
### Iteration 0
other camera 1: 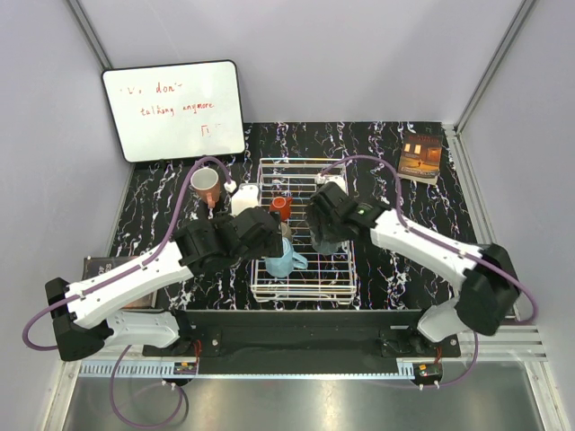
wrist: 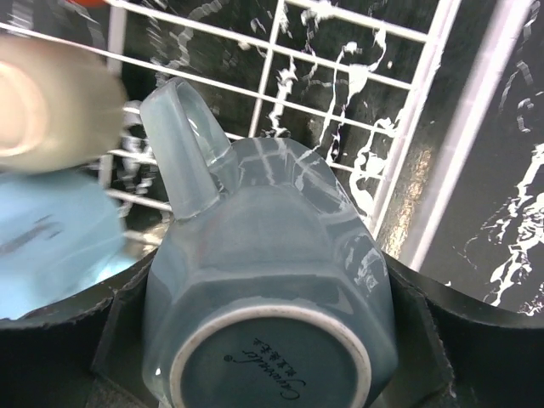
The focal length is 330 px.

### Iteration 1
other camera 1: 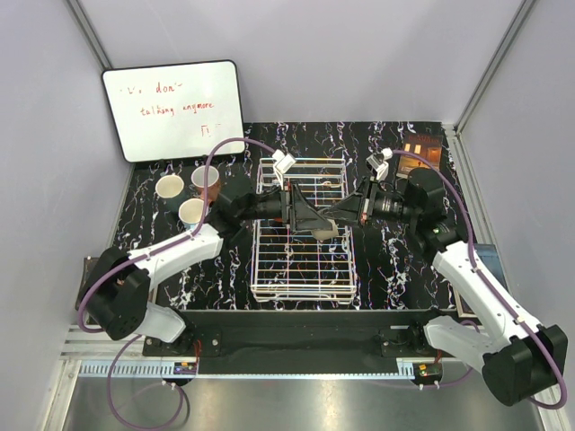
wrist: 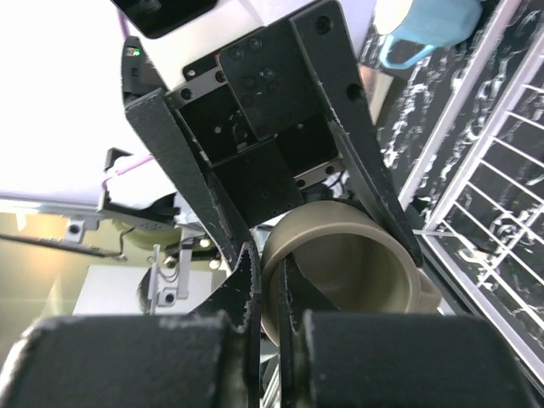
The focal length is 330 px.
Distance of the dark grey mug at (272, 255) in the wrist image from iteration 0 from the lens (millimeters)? About 78 mm.
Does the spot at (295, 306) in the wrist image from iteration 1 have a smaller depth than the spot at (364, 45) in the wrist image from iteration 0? Yes.
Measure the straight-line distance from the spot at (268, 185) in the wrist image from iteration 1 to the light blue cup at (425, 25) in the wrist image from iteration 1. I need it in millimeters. About 362 mm.
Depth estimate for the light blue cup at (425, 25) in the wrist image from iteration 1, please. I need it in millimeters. About 406 mm.
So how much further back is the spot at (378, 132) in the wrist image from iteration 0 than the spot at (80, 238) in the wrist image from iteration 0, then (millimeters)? About 65 mm.
